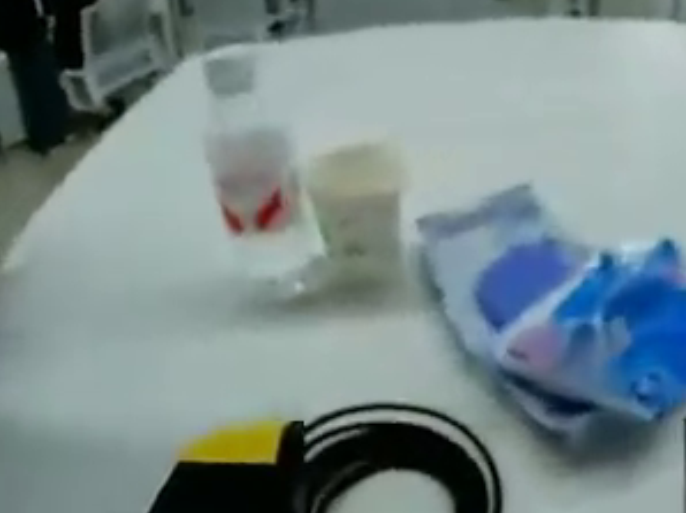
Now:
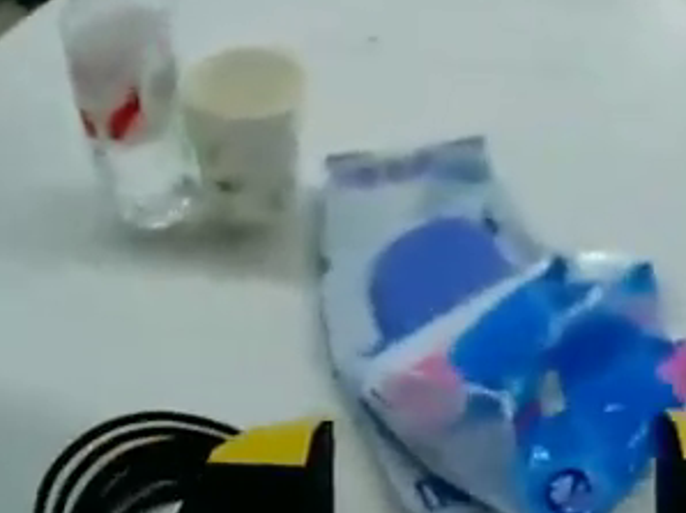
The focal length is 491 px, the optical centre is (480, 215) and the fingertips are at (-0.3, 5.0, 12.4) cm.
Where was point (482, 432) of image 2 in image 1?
[584, 361]
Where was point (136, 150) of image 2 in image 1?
[277, 236]
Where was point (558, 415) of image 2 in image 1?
[630, 344]
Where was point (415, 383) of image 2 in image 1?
[535, 339]
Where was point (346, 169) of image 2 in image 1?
[434, 225]
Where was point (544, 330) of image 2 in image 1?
[607, 294]
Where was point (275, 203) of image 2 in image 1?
[391, 259]
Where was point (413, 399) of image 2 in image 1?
[536, 349]
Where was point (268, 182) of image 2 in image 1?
[386, 244]
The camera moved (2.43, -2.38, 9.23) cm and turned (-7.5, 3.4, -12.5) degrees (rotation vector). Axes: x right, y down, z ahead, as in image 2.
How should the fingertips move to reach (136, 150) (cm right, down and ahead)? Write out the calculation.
Same point in image 1: (277, 236)
Lens distortion: too large to triangulate
Depth ~ 19.5 cm
Right of the camera ~ -16.8 cm
Down from the camera ~ -3.2 cm
Offset = (right, down, depth) - fingertips = (-16.8, -3.2, 19.5) - (-0.3, 5.0, 12.4) = (-16.5, -8.2, 7.1) cm
Between the fingers? no
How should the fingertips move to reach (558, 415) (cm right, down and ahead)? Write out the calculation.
Same point in image 1: (630, 344)
Lens distortion: large, but it mostly cancels out here
Corrected for the turn = (630, 344) rotated by (7.5, -3.4, 12.5) degrees = (572, 301)
Parallax in y = 301 - 415 = -114 px
Pixels from centre = 301 - 215 = 86 px
Depth = (focal length * move down - pixels from centre * move ahead) / parallax = (491 * (-2.38) - 86 * 9.23) / (-114) = (-1168.58 - 793.78) / (-114) = -1962.36 / (-114) = 17.2 cm
Right of the camera ~ 2.9 cm
Down from the camera ~ 7.5 cm
Offset = (right, down, depth) - fingertips = (2.9, 7.5, 17.2) - (-0.3, 5.0, 12.4) = (3.2, 2.5, 4.8) cm
Between the fingers? no
